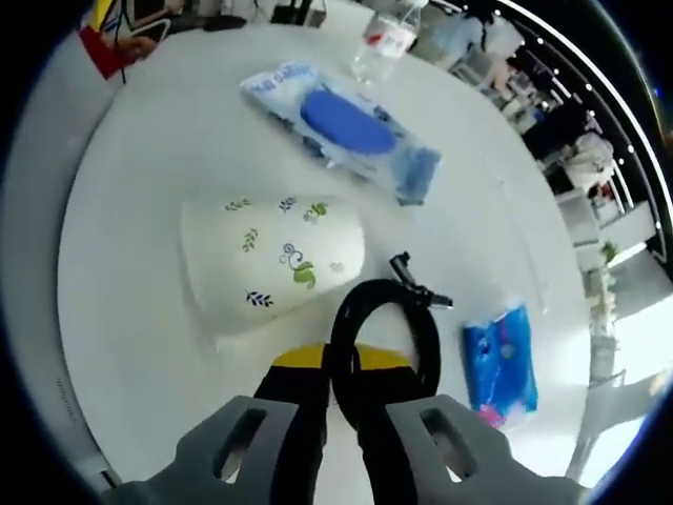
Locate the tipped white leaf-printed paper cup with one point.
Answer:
(276, 263)

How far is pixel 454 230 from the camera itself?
0.679ft

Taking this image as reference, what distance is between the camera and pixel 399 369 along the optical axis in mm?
77

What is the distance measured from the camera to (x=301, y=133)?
168mm

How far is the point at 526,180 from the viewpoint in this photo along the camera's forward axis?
0.40 metres

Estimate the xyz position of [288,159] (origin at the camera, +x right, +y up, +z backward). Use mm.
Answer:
(-42, 72, -168)

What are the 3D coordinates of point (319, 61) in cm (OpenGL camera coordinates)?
(-3.4, 29.4, -25.9)

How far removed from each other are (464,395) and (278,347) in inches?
6.58

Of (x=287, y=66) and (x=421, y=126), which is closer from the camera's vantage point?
(x=287, y=66)

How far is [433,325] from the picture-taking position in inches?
5.76

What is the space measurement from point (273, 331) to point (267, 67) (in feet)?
1.02

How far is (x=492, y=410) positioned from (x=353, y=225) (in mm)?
224

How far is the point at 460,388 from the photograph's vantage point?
0.15 m

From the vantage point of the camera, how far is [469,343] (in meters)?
0.16

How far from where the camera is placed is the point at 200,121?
0.15 meters

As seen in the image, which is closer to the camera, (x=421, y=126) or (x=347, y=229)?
(x=347, y=229)

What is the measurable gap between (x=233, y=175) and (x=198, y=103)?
0.12 m

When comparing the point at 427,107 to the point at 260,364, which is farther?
the point at 427,107
